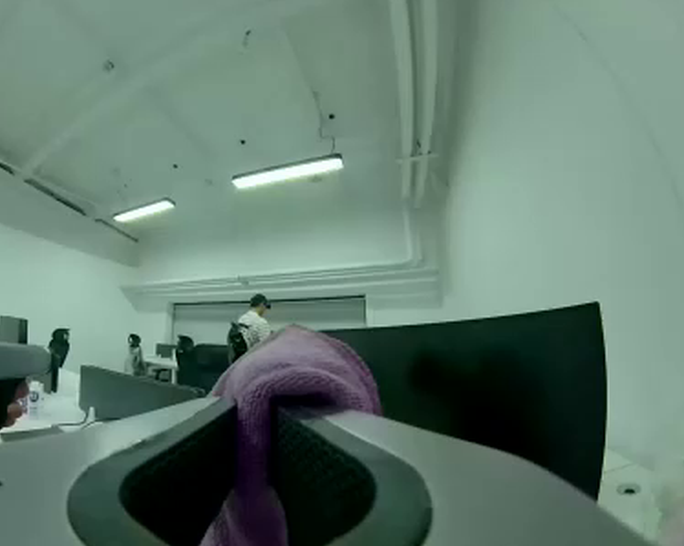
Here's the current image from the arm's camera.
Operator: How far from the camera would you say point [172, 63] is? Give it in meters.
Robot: Approximately 1.643 meters
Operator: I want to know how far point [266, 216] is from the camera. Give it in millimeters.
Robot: Approximately 4300 millimeters
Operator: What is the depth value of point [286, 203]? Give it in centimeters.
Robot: Approximately 427.1 centimeters
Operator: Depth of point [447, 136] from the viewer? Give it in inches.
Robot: Approximately 108.7 inches
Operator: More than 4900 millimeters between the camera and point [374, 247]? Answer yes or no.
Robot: No
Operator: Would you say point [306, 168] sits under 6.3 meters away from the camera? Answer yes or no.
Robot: Yes
